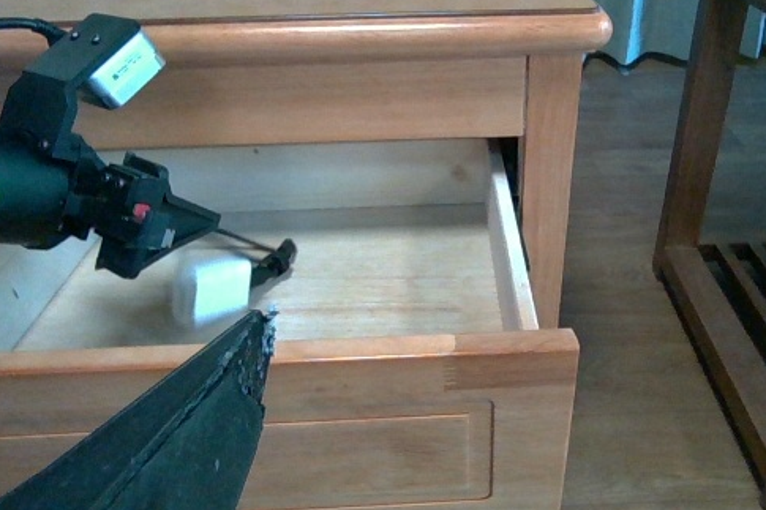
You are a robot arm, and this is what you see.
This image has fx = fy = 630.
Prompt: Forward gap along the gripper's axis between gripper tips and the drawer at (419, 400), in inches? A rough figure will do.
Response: 5 in

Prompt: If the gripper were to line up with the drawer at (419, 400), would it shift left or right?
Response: Left

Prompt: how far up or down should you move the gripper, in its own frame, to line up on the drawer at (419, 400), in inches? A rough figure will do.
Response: Down 6 in

